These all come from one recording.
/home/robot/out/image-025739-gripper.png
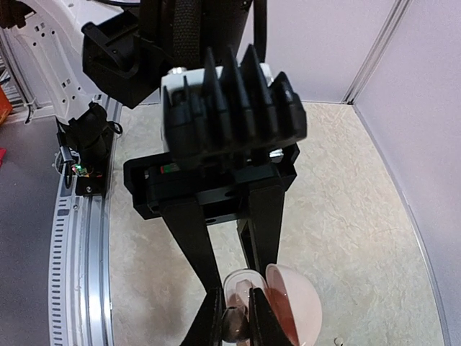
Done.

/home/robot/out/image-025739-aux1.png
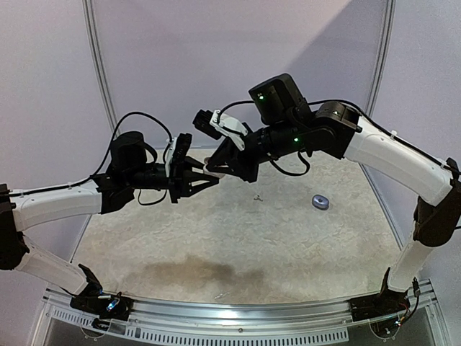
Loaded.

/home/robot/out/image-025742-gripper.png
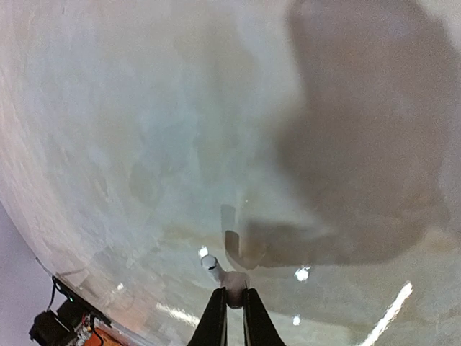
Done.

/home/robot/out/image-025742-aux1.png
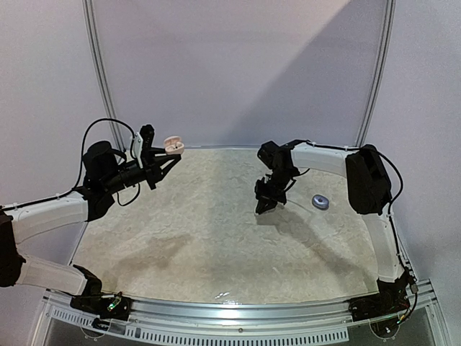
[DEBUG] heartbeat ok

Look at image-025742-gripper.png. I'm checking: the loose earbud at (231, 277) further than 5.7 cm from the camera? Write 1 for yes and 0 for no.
1
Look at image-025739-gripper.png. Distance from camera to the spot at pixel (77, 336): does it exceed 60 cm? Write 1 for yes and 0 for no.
0
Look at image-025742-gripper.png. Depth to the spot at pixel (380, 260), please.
7.7 cm
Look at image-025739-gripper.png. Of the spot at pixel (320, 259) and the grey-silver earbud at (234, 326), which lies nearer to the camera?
the grey-silver earbud at (234, 326)
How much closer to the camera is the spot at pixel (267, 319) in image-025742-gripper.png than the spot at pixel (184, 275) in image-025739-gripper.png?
32.8 cm
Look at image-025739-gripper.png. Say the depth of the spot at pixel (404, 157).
57.3 cm
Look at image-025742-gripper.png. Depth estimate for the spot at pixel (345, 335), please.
11.2 cm
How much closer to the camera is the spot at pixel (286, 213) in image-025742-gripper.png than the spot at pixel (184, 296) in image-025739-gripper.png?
29.3 cm
